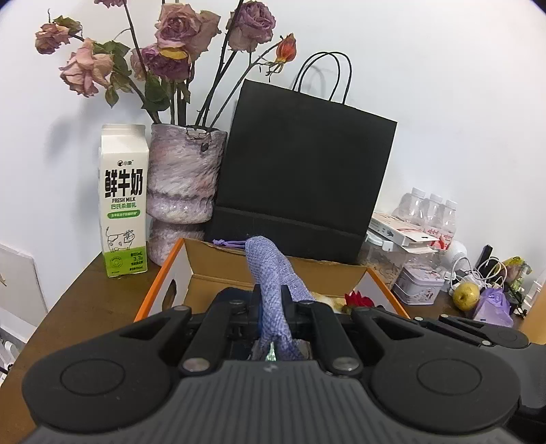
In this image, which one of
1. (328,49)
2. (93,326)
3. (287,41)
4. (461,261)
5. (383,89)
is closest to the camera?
(287,41)

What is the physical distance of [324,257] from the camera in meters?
0.415

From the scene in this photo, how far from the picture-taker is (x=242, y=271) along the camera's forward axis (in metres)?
0.404

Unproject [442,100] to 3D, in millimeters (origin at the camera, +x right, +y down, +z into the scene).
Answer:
(392, -291, 433)

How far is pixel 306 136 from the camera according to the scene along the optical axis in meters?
0.353

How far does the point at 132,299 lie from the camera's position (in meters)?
0.312

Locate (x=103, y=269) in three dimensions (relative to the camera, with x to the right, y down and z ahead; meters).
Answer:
(-0.275, 0.068, 0.349)

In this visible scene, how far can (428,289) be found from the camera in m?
0.447

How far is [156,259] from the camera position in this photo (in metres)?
0.400

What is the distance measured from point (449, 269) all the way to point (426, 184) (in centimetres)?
22.7

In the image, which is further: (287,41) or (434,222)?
(434,222)

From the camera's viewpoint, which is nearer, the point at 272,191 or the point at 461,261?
the point at 272,191

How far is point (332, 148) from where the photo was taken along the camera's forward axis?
1.176 ft

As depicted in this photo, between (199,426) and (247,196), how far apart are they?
352 millimetres

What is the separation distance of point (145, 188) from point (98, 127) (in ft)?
0.784

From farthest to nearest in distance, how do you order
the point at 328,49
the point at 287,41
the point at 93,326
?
the point at 328,49, the point at 93,326, the point at 287,41

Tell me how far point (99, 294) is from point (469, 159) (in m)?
0.823

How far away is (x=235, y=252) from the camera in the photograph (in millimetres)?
390

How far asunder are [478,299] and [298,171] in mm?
501

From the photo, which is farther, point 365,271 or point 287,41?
point 365,271

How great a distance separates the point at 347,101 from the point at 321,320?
462 mm

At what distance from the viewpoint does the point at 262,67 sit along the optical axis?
0.399 meters

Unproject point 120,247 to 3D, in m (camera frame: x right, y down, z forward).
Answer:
(-0.227, 0.030, 0.333)
